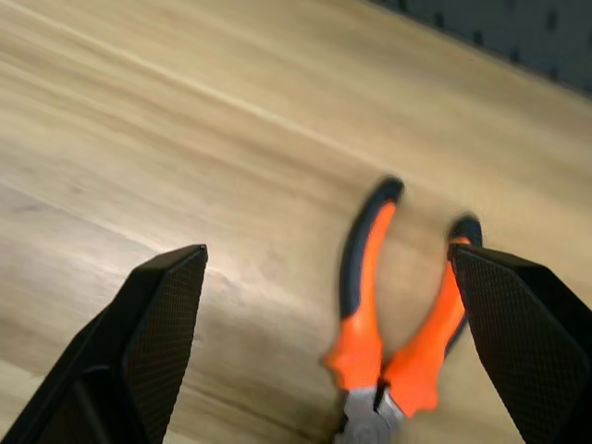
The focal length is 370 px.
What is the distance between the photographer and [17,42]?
0.166 meters

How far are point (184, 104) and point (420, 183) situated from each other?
12.2 cm

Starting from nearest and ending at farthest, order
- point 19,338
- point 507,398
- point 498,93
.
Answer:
point 507,398 < point 19,338 < point 498,93

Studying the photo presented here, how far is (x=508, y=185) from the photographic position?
191 mm

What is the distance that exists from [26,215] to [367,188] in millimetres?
150

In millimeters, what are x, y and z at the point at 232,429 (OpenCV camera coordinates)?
(-23, 82, 141)

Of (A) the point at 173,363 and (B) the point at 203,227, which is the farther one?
(B) the point at 203,227

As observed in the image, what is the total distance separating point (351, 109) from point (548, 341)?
0.148 metres

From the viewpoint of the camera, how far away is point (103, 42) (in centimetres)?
17.4

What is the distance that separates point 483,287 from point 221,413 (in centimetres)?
11.0

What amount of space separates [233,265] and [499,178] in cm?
14.5

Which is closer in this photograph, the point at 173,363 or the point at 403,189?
the point at 173,363

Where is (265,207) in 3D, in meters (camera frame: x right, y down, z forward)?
(-0.012, -0.006, 0.166)

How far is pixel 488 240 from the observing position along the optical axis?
17.9 centimetres

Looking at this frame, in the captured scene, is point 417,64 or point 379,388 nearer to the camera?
point 379,388

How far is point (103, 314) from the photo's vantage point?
0.217ft

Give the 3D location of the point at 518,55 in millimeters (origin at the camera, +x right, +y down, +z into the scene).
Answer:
(138, -101, 219)

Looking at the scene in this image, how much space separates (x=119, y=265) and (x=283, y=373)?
3.16 inches

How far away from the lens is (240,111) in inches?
6.99

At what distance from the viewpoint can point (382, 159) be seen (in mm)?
183

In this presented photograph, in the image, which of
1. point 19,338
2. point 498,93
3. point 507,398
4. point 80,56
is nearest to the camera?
point 507,398

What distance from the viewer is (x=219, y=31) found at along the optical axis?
0.189 m

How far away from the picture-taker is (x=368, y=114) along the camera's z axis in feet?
0.620
